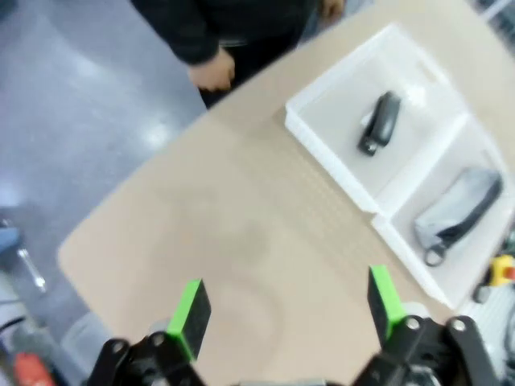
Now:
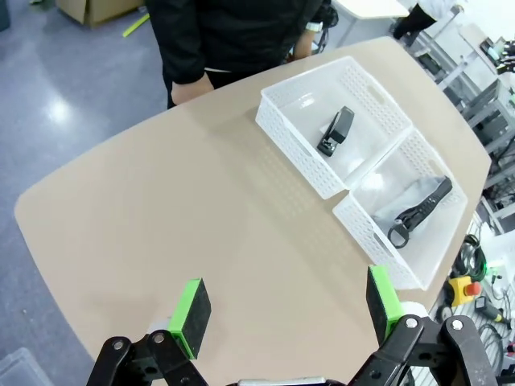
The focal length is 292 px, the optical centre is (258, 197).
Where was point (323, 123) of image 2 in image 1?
[365, 112]
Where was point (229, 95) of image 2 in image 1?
[254, 95]
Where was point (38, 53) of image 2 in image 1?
[56, 24]
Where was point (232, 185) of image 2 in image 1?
[264, 209]
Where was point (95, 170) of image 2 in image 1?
[125, 211]
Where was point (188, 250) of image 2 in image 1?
[225, 281]
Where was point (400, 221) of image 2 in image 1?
[439, 239]
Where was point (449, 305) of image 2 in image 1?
[487, 284]
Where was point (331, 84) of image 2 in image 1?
[374, 57]
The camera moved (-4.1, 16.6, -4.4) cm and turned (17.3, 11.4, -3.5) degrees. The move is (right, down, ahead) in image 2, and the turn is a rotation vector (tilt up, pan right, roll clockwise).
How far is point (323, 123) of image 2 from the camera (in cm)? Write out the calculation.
Match in image 1: (365, 112)
Lens distortion: too large to triangulate
Estimated depth ≈ 57.3 cm
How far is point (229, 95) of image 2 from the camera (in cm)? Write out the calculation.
Match in image 1: (254, 95)
Lens distortion: small
Without the rotation = (254, 95) rotated by (-17.3, -11.4, 3.5) degrees = (200, 184)
Parallax in y = 184 - 95 = 89 px
Pixels from centre = 184 - 197 = -13 px
Depth = (focal length × move down - pixels from centre × move ahead) / parallax = (292 × 16.6 - (-13) × (-4.4)) / 89 = (4847.2 - 57.2) / 89 = 4790 / 89 = 53.8 cm
